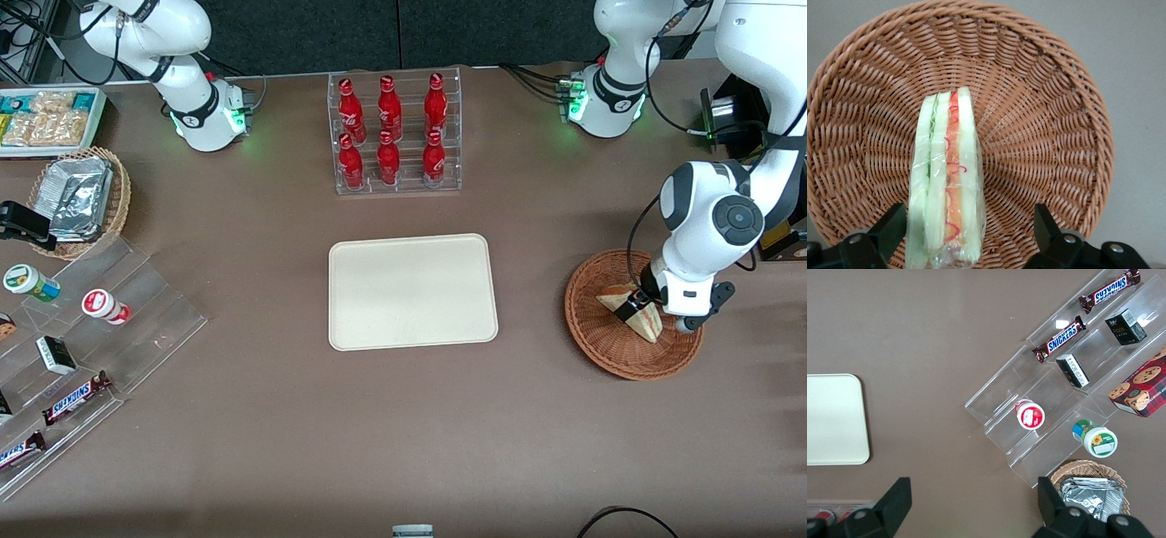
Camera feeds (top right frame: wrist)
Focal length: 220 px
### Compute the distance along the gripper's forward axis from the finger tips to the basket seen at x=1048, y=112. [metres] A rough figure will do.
0.08

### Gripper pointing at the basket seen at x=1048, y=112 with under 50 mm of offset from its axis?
No

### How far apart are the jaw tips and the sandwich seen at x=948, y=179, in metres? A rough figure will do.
0.03

